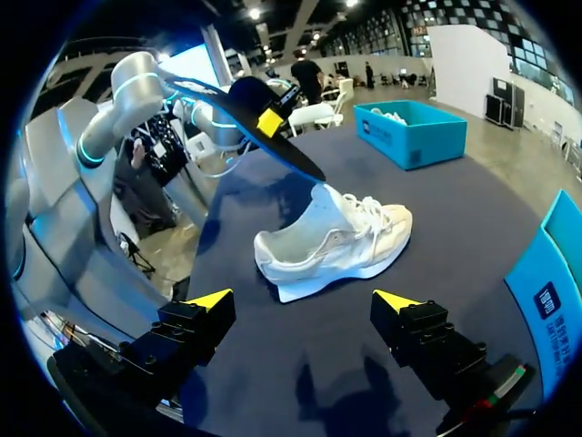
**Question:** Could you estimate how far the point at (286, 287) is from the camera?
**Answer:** 297 mm

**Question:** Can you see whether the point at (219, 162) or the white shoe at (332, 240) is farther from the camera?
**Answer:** the point at (219, 162)

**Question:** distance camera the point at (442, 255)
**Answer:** 288 mm

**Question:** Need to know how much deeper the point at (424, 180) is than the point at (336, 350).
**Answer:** 214 mm

